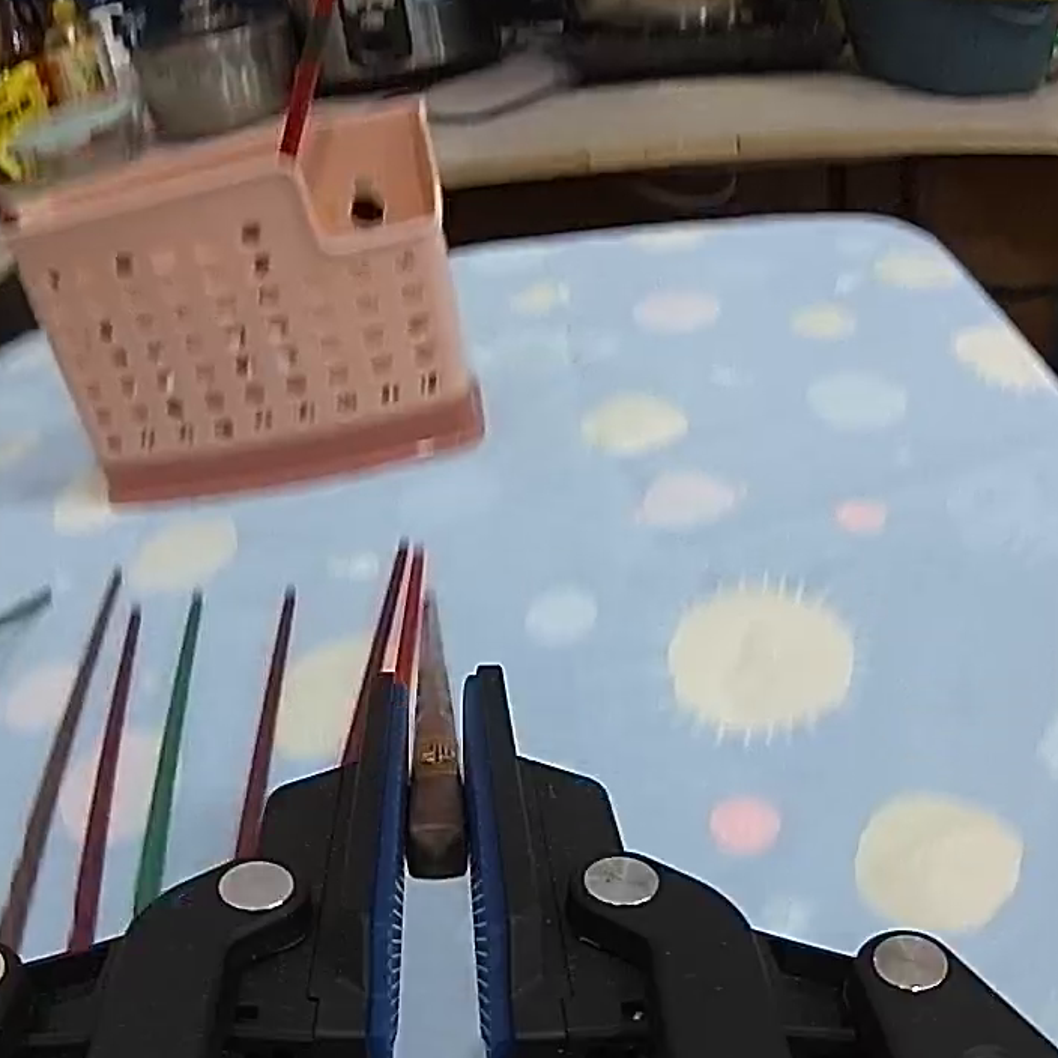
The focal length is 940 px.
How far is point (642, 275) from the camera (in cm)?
53.5
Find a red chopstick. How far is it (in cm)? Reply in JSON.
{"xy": [110, 749], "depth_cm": 30.4}
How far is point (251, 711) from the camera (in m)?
0.31
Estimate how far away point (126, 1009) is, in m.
0.06
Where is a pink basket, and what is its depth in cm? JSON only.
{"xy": [244, 314], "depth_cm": 37.9}
